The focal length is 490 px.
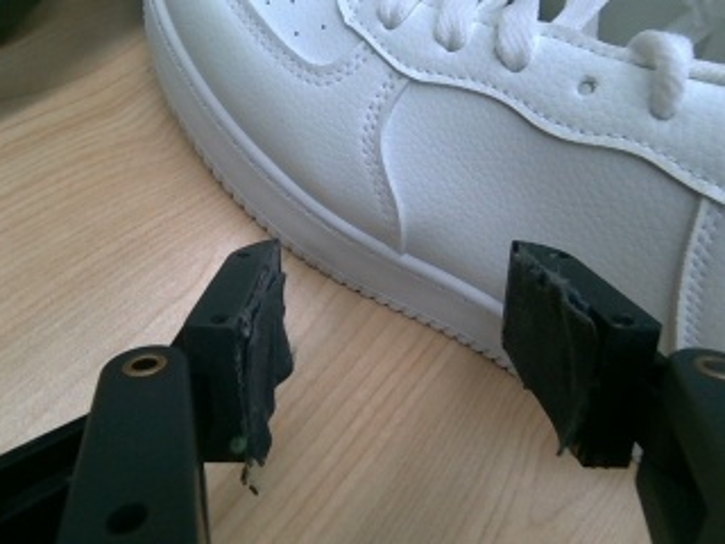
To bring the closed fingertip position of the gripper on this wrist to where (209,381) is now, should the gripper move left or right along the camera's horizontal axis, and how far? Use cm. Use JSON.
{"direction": "left", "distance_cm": 2.9}

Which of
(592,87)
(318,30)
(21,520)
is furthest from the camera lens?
(318,30)

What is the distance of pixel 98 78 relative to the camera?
0.170 m

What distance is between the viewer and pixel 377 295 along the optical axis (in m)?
0.161

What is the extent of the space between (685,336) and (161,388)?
11.0cm

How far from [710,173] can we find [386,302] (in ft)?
0.308

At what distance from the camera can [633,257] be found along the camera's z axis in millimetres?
111

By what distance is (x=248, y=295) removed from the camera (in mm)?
81

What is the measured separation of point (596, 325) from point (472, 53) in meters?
0.074

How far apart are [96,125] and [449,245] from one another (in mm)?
125

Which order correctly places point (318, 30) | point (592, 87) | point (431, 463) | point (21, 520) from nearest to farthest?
point (21, 520), point (592, 87), point (318, 30), point (431, 463)

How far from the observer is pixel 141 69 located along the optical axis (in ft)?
0.578

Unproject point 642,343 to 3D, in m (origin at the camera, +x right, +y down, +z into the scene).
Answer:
(0.040, 0.010, 0.071)

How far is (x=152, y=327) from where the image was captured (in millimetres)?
144

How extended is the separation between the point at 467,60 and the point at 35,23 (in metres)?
0.158

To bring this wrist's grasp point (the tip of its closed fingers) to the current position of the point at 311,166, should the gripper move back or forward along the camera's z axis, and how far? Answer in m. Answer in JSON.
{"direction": "forward", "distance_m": 0.023}

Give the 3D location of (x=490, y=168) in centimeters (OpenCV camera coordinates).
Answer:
(3.1, -2.5, 12.1)

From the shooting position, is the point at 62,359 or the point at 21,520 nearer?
the point at 21,520

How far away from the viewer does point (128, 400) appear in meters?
0.062

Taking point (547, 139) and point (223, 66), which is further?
point (223, 66)

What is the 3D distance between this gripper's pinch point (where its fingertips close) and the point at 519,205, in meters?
0.038

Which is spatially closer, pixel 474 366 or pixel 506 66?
pixel 506 66

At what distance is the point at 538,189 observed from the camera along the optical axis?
4.60 inches

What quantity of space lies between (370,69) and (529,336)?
0.077 meters

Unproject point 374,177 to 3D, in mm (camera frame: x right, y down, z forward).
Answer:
(3, -25, 130)

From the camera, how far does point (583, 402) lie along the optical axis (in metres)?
0.076

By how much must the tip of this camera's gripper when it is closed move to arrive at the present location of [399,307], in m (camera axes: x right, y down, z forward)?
(0.006, 0.010, 0.051)
